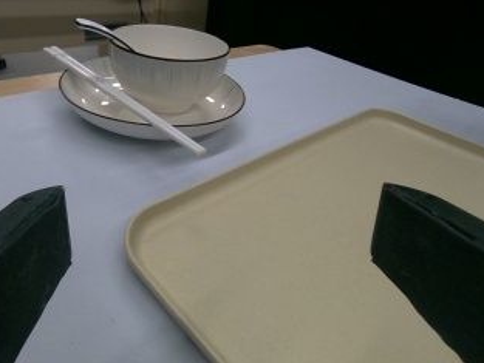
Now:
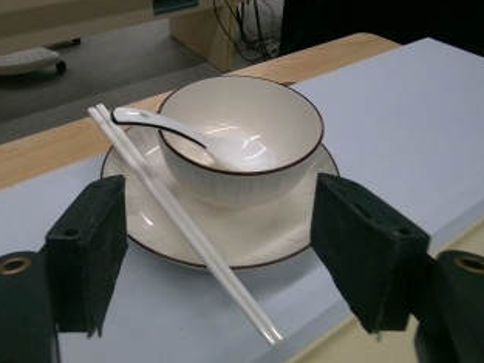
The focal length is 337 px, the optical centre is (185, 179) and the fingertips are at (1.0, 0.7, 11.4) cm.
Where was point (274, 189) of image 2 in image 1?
[196, 82]
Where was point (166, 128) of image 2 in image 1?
[116, 37]
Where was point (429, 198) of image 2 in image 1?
[305, 120]
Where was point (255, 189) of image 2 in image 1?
[183, 77]
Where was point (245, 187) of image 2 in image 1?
[176, 74]
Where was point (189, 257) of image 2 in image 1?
[135, 119]
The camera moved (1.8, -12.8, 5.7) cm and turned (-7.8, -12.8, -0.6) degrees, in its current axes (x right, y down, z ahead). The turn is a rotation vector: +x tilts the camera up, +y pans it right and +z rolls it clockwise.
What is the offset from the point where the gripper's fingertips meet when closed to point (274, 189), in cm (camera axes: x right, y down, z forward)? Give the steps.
Same point in image 1: (196, 82)
Lens distortion: small
Without the rotation = (196, 82) rotated by (7.8, 12.8, 0.6) degrees = (277, 26)
Parallax in y = 26 - 189 = -163 px
Pixels from centre = 26 - 179 = -153 px
Depth = (focal length * move down - pixels from centre * move ahead) / parallax = (337 * (-12.8) - (-153) * 5.7) / (-163) = (-4313.6 - (-872.1)) / (-163) = -3441.5 / (-163) = 21.1 cm
Right of the camera = (x - centre x) * depth / focal length = (274 - 185) * 21.1 / 337 = 5.6 cm
Down from the camera = (y - centre y) * depth / focal length = (189 - 179) * 21.1 / 337 = 0.6 cm
Offset = (right, down, depth) - fingertips = (5.6, 0.6, 21.1) - (1.0, 0.7, 11.4) = (4.6, -0.1, 9.7) cm
Would closing now pinch that exact spot? no
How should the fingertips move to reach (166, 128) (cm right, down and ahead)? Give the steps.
Same point in image 1: (116, 37)
Lens distortion: small
Without the rotation = (116, 37) rotated by (7.8, 12.8, 0.6) degrees = (192, -17)
Parallax in y = -17 - 128 = -145 px
Pixels from centre = -17 - 179 = -196 px
Depth = (focal length * move down - pixels from centre * move ahead) / parallax = (337 * (-12.8) - (-196) * 5.7) / (-145) = (-4313.6 - (-1117.2)) / (-145) = -3196.4 / (-145) = 22.0 cm
Right of the camera = (x - centre x) * depth / focal length = (166 - 185) * 22.0 / 337 = -1.2 cm
Down from the camera = (y - centre y) * depth / focal length = (128 - 179) * 22.0 / 337 = -3.3 cm
Offset = (right, down, depth) - fingertips = (-1.2, -3.3, 22.0) - (1.0, 0.7, 11.4) = (-2.2, -4.0, 10.6) cm
Would closing now pinch that exact spot? no
